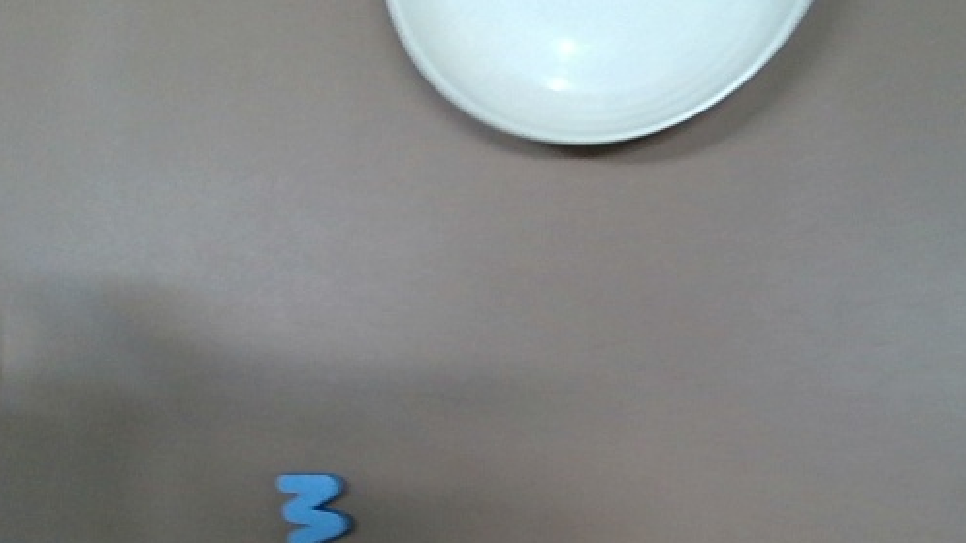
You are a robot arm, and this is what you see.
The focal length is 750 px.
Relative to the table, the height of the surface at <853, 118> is 0 millimeters.
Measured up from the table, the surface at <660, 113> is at 19 millimeters.
